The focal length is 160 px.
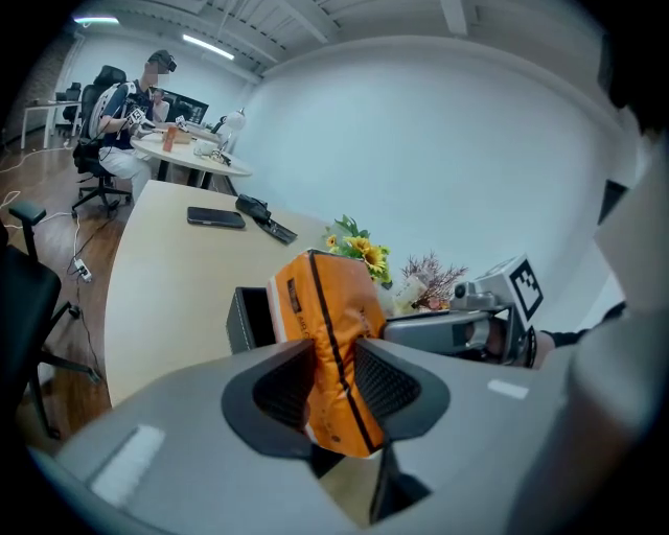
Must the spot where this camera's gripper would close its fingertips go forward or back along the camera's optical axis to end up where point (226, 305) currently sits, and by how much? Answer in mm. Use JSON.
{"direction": "forward", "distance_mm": 124}

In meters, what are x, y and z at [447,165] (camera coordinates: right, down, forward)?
(0.658, -0.572, 0.703)

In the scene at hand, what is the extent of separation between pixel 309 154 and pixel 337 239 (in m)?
1.340

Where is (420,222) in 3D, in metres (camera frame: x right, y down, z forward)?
(0.507, -0.249, 0.834)

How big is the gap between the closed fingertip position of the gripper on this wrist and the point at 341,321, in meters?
0.012

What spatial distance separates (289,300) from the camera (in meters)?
0.130

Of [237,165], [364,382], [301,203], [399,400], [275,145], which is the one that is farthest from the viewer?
[275,145]

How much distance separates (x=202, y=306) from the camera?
0.204 metres

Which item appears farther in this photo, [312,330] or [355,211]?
[355,211]

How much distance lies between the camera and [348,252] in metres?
0.427

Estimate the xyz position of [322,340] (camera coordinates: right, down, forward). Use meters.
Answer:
(-0.008, 0.057, 0.112)

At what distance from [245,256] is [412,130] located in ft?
3.985

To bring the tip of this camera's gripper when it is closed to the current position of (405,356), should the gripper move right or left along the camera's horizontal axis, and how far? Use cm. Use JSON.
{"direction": "right", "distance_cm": 3.2}

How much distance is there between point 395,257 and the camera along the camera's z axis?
93.1cm

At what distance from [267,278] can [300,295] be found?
256mm

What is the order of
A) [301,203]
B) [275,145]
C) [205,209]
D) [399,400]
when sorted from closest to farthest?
1. [399,400]
2. [205,209]
3. [301,203]
4. [275,145]

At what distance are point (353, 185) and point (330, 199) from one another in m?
0.216

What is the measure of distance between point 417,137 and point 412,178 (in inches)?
11.75

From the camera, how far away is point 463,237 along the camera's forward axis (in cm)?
70.5

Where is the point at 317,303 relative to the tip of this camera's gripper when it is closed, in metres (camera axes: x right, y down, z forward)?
(-0.020, -0.024, 0.007)

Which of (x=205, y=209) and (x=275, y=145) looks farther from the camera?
(x=275, y=145)

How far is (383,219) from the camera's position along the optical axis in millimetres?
964

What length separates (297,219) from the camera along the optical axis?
77.1 centimetres

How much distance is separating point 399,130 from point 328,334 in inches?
50.75

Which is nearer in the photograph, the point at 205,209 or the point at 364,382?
the point at 364,382

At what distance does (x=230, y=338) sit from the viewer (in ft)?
0.622

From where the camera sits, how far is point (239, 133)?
241.0 centimetres
